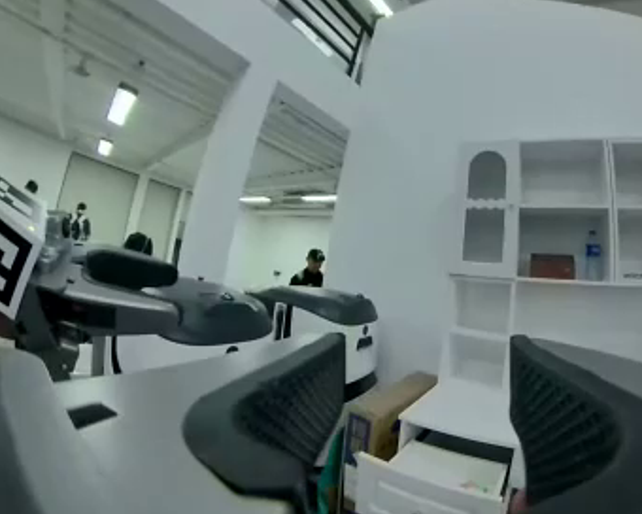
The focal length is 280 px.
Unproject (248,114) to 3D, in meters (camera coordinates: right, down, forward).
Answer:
(-0.527, -0.906, 1.800)

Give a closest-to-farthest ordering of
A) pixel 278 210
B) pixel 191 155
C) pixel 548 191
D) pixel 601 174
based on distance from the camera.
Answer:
pixel 601 174, pixel 548 191, pixel 191 155, pixel 278 210

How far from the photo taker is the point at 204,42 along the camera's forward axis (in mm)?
1612

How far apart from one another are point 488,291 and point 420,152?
1.066 meters

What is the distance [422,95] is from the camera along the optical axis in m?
1.851

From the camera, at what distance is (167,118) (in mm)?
3391

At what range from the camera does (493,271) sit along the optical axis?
1.090m

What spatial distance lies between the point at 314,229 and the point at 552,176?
4.838m

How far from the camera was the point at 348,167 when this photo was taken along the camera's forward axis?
2329 millimetres

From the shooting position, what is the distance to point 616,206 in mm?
734

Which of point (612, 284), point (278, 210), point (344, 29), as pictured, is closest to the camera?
point (612, 284)

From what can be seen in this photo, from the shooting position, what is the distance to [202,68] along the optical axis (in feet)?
7.278

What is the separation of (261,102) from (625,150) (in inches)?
86.63

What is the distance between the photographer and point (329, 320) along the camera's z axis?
148.5cm

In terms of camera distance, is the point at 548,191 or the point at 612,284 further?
the point at 548,191

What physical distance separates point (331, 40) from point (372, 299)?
2373mm

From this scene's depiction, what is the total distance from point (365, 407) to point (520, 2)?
2.913m

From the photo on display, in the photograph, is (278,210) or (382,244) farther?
(278,210)

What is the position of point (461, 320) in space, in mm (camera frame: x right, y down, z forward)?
(710, 362, 1384)

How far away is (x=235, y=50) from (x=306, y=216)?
14.340ft

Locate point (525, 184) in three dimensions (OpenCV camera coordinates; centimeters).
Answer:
(109.1, -36.5, 122.6)

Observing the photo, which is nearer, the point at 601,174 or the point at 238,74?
the point at 601,174

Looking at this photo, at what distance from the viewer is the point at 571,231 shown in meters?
1.026
